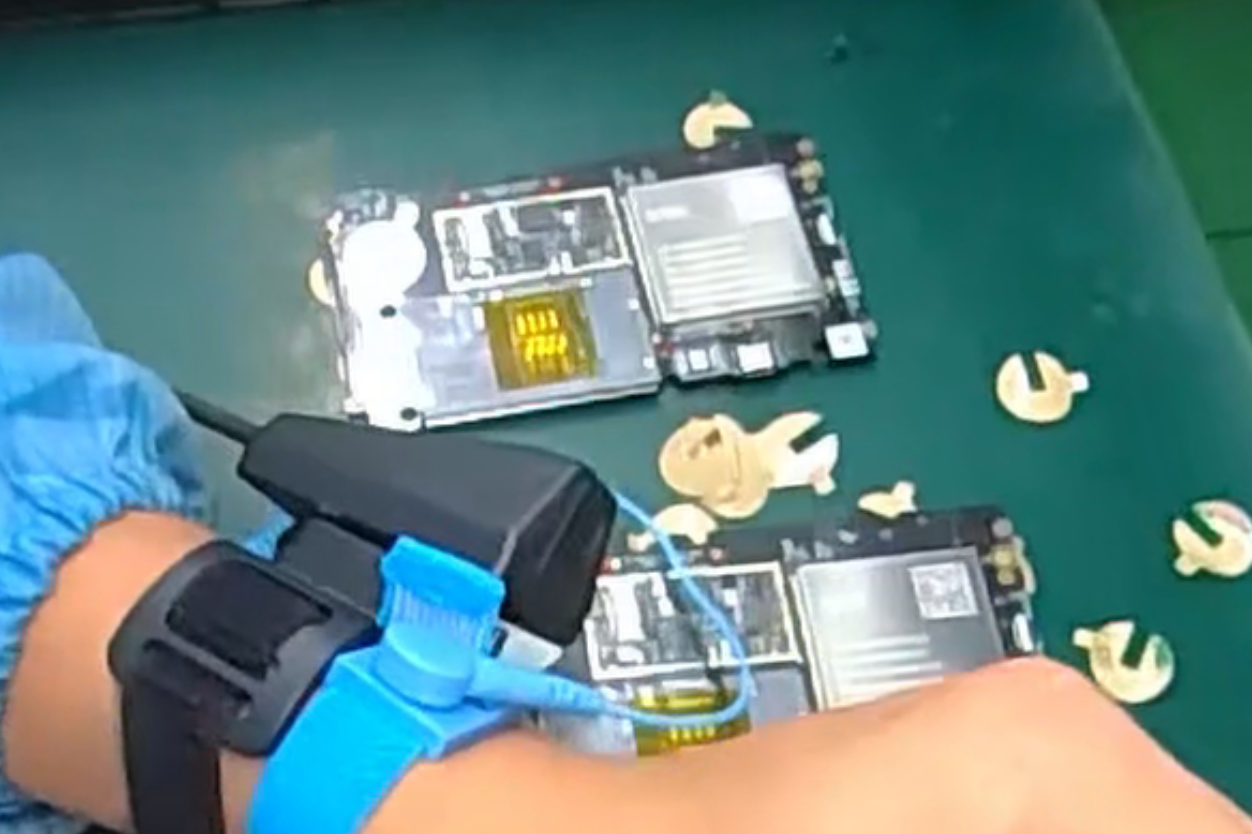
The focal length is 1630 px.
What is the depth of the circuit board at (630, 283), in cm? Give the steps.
Edge pixels: (332, 321), (845, 244)
True size ≈ 12.5 cm
Size in the image = sqrt((845 - 332)^2 + (321 - 244)^2) = 519 px
Distance = focal length * true size / size in the image = 1630 * 12.5 / 519 = 39.3 cm
